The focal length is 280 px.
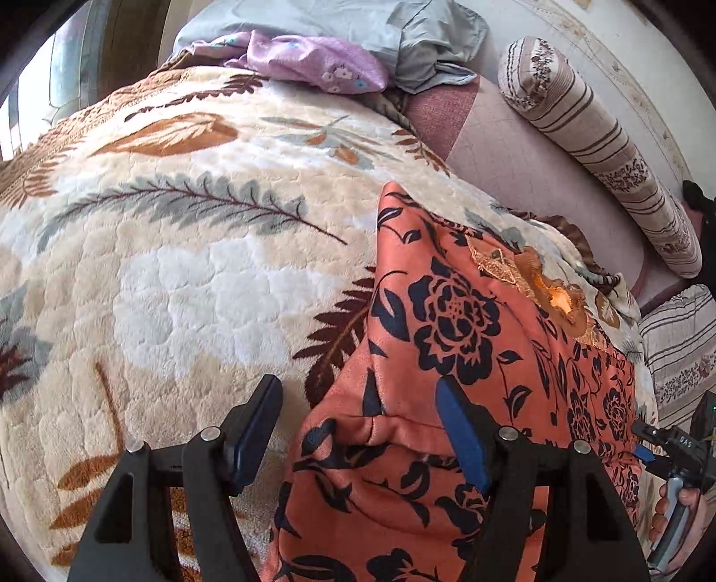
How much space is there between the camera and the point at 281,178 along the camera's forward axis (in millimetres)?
203

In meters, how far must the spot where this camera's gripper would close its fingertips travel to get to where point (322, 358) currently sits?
0.020

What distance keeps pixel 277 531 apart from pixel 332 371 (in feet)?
0.269

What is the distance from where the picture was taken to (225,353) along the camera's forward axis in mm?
118

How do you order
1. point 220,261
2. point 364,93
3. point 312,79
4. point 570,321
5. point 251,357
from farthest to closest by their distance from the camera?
1. point 364,93
2. point 312,79
3. point 570,321
4. point 220,261
5. point 251,357

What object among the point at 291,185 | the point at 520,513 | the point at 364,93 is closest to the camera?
the point at 520,513

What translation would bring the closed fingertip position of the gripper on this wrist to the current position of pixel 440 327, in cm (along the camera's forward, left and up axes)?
(1.1, -4.4, 2.4)

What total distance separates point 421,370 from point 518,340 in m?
0.086

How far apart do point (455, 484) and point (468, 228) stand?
0.218 m

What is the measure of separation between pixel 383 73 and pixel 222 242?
1.237ft

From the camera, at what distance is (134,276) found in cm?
11.4

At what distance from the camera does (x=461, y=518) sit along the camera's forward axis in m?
0.091

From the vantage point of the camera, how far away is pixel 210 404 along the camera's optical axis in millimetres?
102

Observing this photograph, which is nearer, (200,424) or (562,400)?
(200,424)

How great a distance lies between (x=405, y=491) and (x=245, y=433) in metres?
0.081

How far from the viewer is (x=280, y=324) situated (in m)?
0.138

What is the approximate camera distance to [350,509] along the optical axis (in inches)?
3.65

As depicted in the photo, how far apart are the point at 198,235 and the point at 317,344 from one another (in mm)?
100

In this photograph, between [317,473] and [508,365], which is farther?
[508,365]

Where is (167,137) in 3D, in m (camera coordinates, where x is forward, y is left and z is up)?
(0.188, 0.192, 0.172)

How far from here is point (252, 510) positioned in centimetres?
8.3

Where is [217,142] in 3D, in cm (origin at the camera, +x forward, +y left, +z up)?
(20.4, 13.4, 15.8)

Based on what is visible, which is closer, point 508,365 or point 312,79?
point 508,365

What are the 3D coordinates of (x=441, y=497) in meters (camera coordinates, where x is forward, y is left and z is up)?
(0.110, -0.042, -0.096)

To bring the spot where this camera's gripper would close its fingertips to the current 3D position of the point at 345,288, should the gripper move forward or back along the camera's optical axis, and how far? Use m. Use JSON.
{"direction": "forward", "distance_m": 0.037}

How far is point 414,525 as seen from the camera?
0.286 feet

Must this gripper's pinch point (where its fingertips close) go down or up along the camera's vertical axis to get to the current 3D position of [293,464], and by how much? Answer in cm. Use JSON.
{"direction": "down", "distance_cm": 2.7}
